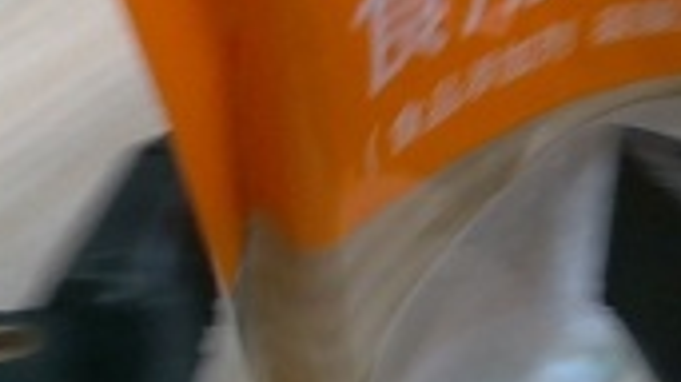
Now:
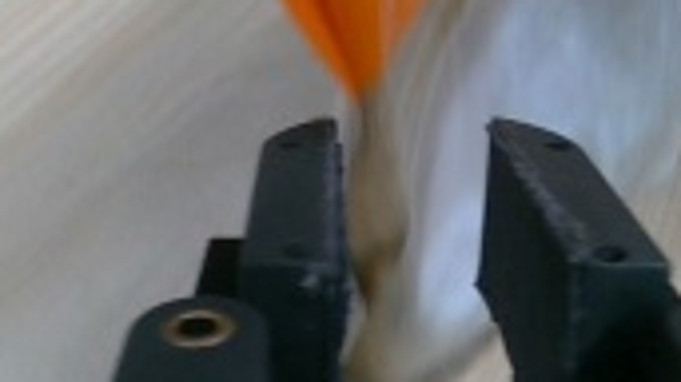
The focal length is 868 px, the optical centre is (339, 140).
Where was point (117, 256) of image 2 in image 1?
hidden
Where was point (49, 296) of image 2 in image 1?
out of view
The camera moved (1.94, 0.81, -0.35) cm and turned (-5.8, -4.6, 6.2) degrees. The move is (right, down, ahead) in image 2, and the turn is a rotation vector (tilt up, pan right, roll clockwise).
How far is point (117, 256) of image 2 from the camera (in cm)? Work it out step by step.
Same point in image 1: hidden, so can't triangulate
Depth ~ 19.3 cm
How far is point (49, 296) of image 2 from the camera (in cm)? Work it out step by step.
Same point in image 1: out of view, so can't triangulate
Depth ~ 18.4 cm
